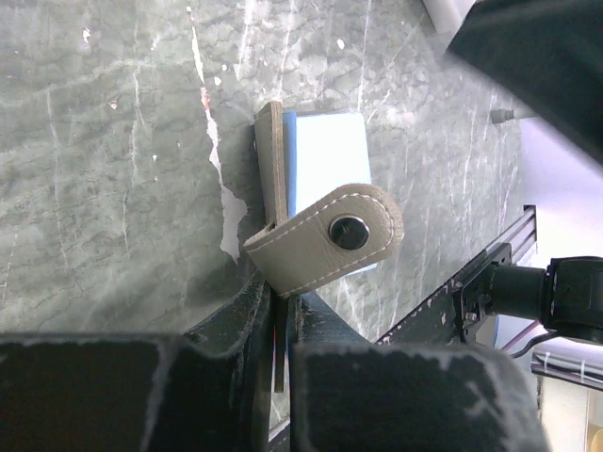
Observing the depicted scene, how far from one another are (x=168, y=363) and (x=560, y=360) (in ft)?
2.766

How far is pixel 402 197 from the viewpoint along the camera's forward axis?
1.046 feet

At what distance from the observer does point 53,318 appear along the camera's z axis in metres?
0.134

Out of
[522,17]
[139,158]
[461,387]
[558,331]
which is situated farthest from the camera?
[558,331]

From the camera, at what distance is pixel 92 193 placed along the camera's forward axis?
142mm

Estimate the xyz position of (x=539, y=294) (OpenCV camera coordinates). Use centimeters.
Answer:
(26.8, 7.4, 41.0)

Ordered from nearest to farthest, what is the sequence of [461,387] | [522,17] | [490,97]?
[461,387]
[522,17]
[490,97]

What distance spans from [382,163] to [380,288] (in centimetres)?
10.0

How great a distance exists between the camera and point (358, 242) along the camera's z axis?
9.7 cm

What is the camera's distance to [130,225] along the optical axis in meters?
0.153

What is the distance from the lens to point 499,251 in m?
0.501

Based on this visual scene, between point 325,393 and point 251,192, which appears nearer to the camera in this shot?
point 325,393

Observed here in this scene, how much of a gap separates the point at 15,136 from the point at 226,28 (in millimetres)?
110

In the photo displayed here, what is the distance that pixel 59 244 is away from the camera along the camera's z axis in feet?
0.442

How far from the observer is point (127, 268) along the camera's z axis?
0.501ft

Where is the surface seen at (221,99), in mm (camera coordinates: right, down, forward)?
(-39, -65, 184)

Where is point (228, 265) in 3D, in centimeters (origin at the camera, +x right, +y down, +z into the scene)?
(-3.7, 1.9, 19.0)

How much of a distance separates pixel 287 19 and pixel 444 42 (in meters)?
0.232

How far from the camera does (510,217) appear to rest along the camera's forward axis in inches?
22.43

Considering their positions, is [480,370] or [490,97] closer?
[480,370]

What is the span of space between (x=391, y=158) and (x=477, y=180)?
8.20 inches

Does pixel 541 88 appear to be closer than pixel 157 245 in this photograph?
Yes

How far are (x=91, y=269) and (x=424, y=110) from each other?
1.016 ft
